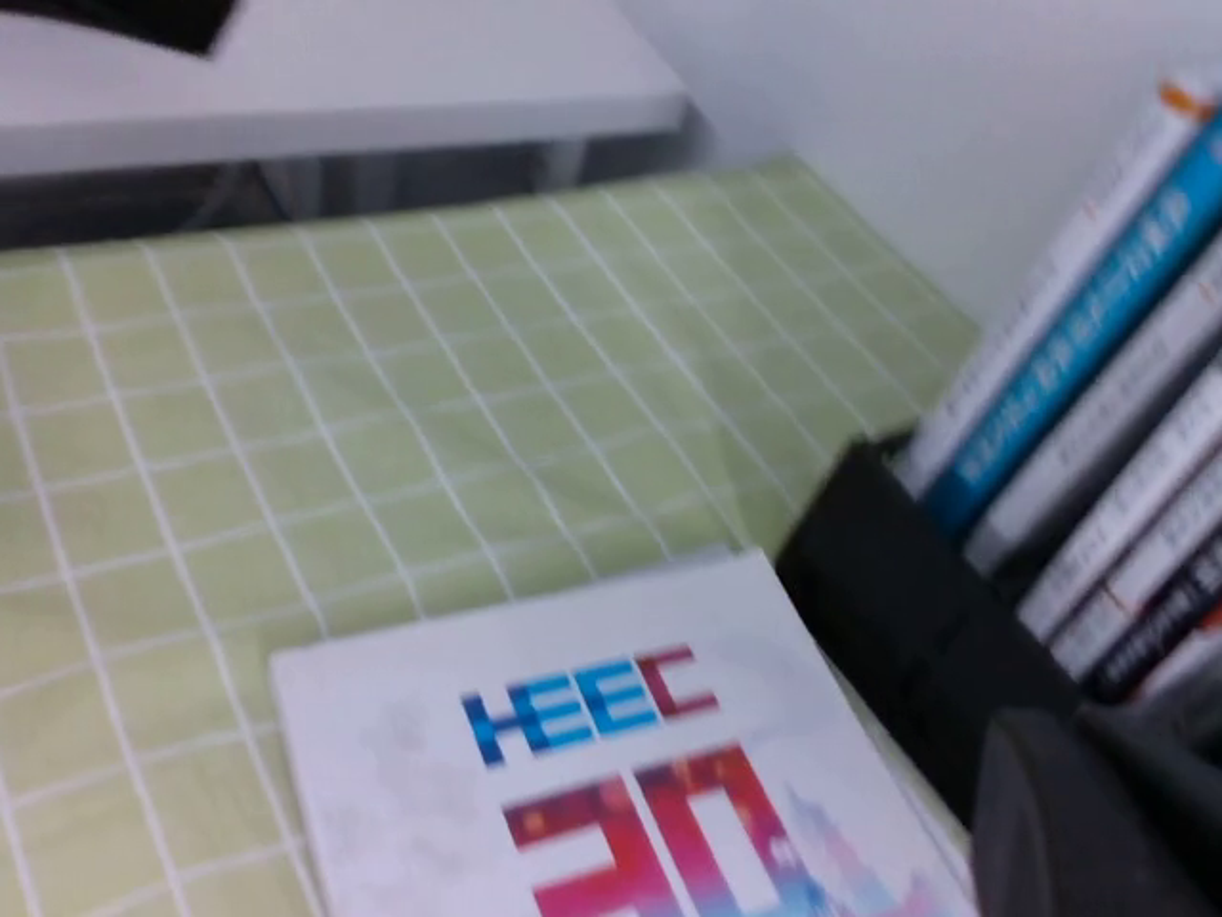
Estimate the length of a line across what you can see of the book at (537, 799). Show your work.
True size: about 21.5 cm
Edges: (311, 845), (863, 733)
Apparent size = sqrt((863 - 311)^2 + (845 - 733)^2) = 563 px
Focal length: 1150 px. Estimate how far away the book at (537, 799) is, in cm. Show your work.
Depth = focal length * true size / apparent size = 1150 * 21.5 / 563 = 43.9 cm
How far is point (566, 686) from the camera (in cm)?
44.7
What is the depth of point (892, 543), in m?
0.445
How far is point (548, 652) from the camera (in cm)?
45.8
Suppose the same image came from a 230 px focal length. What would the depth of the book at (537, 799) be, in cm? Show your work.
Depth = focal length * true size / apparent size = 230 * 21.5 / 563 = 8.8 cm
